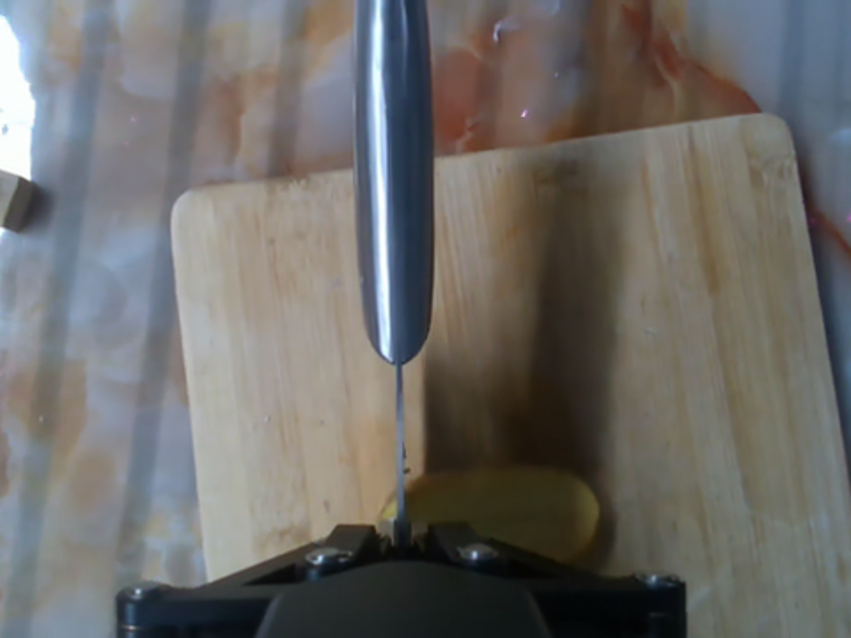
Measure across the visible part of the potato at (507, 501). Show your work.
True size ≈ 6.5 cm
Edge pixels: (417, 478), (596, 525)
Apparent size = √((596 − 417)² + (525 − 478)²) = 185 px
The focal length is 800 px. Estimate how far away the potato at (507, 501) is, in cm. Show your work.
Depth = focal length × true size / apparent size = 800 × 6.5 / 185 = 28.1 cm
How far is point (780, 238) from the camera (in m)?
0.295
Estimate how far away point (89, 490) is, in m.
0.305
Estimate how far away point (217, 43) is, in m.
0.317
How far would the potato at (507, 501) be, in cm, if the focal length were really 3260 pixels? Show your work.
Depth = focal length × true size / apparent size = 3260 × 6.5 / 185 = 114.5 cm
